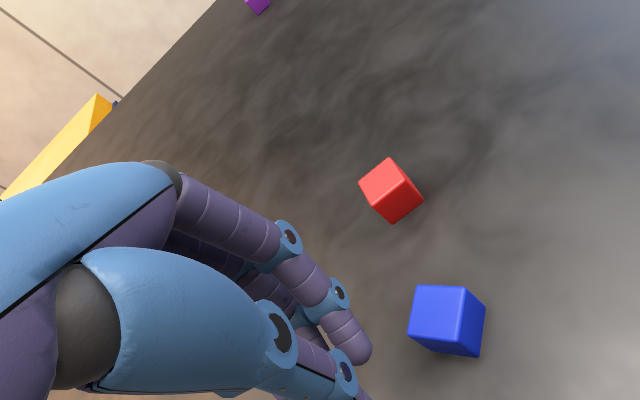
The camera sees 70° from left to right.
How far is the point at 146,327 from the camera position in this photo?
0.083m

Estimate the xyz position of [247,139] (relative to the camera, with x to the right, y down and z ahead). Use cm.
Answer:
(-8.0, -6.7, 50.2)

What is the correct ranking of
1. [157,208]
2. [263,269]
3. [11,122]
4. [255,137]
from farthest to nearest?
[11,122], [255,137], [263,269], [157,208]

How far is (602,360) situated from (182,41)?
867 mm

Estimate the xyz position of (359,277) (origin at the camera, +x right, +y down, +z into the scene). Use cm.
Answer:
(2.6, 5.2, 30.3)

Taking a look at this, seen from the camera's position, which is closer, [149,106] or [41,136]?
[149,106]

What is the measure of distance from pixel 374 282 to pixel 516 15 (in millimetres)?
225

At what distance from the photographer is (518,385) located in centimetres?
21.1

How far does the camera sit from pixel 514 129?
28.6cm

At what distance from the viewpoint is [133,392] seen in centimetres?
9.0

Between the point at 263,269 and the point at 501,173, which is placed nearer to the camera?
the point at 263,269

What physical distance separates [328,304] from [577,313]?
0.121 metres

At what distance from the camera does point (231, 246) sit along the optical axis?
0.154m

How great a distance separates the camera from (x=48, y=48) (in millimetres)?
1541

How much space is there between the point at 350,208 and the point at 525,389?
0.564 feet

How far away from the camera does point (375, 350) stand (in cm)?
26.7

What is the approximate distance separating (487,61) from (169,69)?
654 mm

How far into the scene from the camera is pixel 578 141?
0.836 feet

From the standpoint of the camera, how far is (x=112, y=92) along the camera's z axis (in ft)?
5.534

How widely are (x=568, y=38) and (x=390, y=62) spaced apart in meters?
0.150

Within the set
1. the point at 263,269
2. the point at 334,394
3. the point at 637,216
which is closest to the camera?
the point at 334,394

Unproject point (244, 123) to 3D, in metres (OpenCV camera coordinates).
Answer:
(-0.088, -0.089, 0.527)

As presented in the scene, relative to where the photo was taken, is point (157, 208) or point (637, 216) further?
point (637, 216)
